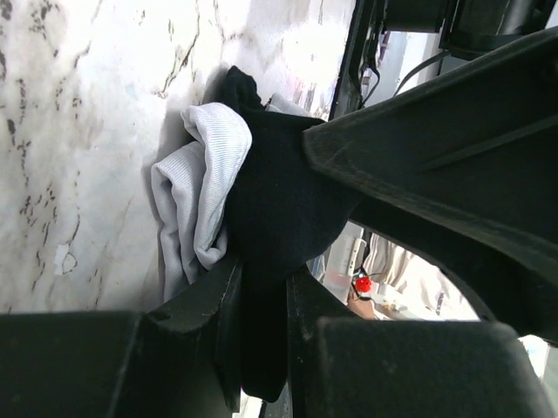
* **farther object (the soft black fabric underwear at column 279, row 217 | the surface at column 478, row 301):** surface at column 478, row 301
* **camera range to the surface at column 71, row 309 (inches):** 3
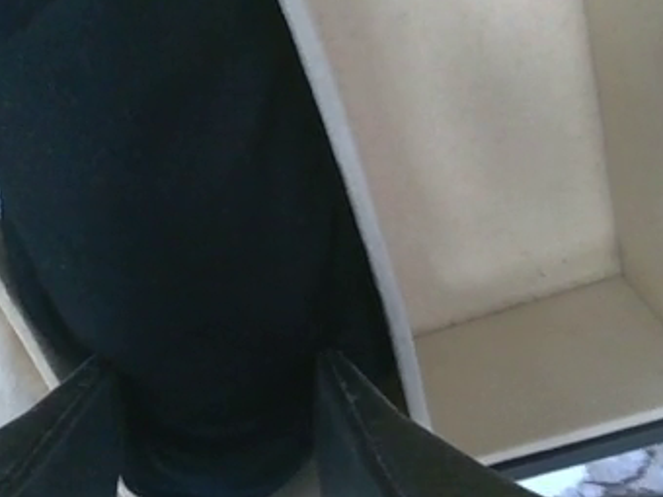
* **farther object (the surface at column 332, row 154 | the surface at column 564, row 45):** surface at column 564, row 45
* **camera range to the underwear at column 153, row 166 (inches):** 4
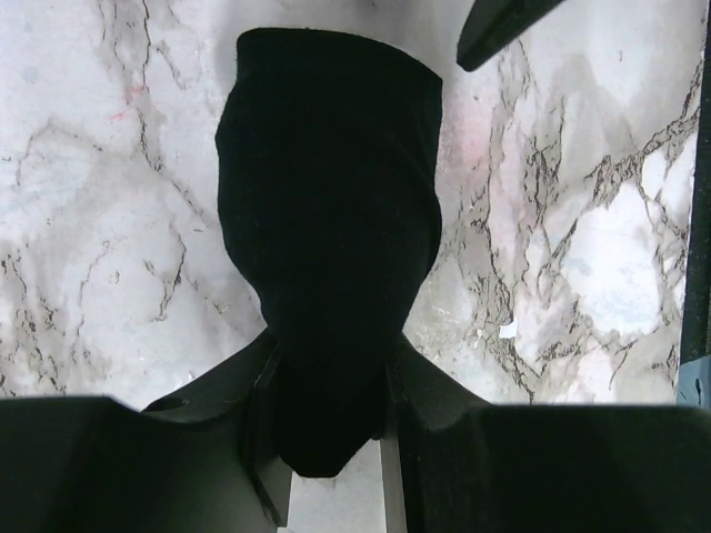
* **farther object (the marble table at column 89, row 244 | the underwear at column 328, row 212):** marble table
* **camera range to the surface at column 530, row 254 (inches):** 6
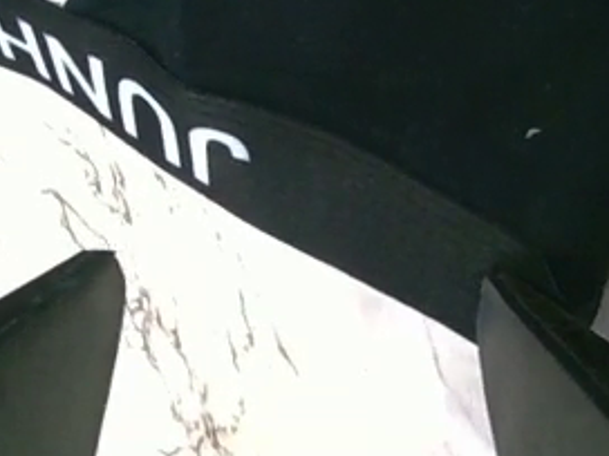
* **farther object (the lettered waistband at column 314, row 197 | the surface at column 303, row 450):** surface at column 303, row 450
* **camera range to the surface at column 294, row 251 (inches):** 7
